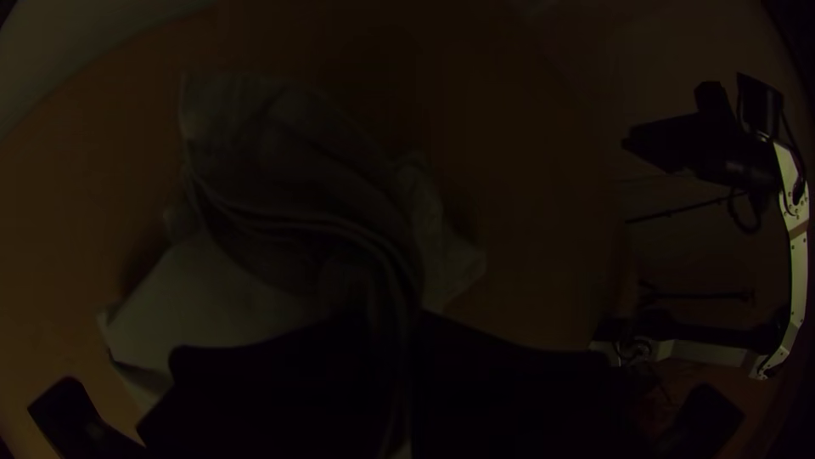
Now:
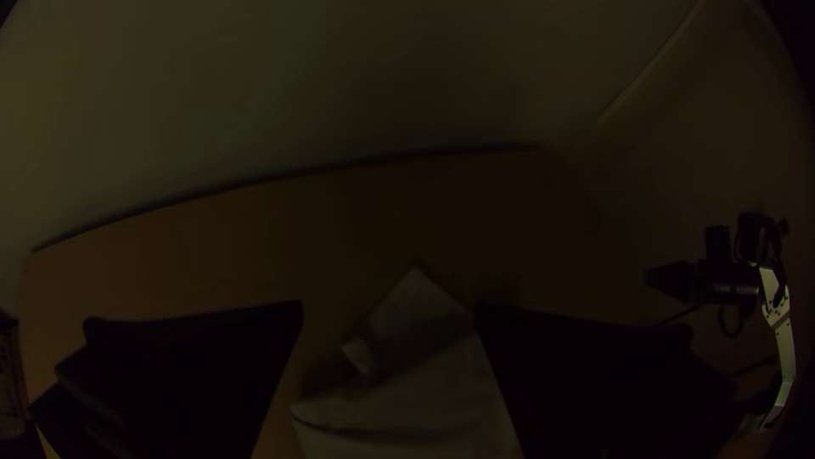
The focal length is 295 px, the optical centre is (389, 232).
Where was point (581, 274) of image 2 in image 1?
[537, 137]
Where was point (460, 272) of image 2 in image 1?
[358, 111]
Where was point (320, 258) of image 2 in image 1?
[167, 113]
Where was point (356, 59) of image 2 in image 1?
out of view
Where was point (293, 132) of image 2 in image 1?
out of view
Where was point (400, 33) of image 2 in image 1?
out of view
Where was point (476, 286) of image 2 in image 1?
[382, 130]
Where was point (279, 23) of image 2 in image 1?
out of view
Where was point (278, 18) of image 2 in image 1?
out of view
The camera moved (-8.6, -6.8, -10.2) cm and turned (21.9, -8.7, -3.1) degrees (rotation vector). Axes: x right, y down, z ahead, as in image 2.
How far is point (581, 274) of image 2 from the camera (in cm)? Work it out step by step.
In image 1: (537, 137)
Lens distortion: too large to triangulate
Depth ≈ 50.7 cm
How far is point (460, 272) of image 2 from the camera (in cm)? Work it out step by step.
In image 1: (358, 111)
Lens distortion: too large to triangulate
Depth ≈ 41.9 cm
